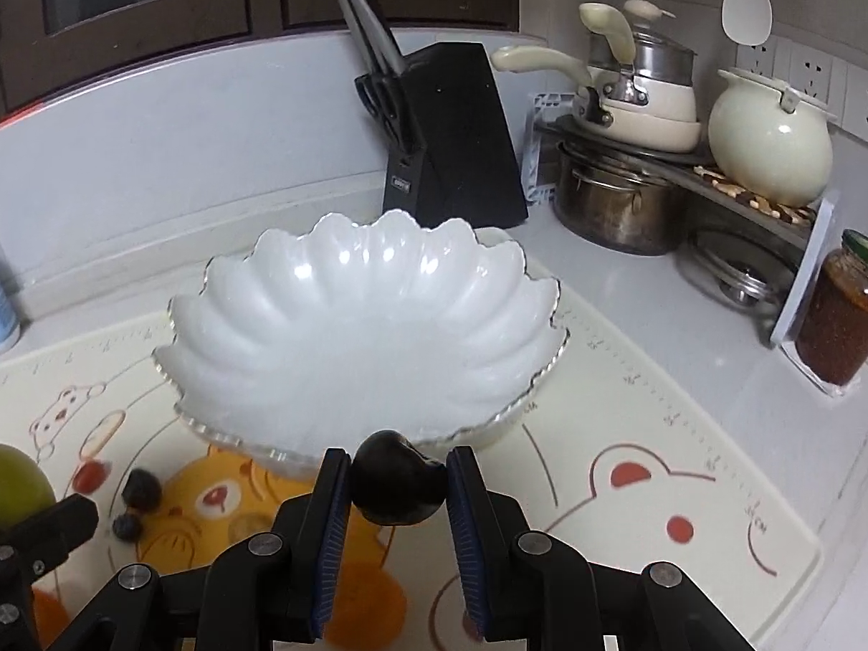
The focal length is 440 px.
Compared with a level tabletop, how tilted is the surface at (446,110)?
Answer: 89 deg
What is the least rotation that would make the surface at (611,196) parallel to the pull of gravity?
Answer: 7 deg
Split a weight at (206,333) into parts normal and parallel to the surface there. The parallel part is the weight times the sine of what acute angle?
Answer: 58 deg
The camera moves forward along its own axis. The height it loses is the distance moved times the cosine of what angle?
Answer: 53 deg
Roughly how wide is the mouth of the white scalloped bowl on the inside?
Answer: 27.0cm
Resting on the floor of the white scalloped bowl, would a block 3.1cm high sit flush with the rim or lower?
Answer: yes
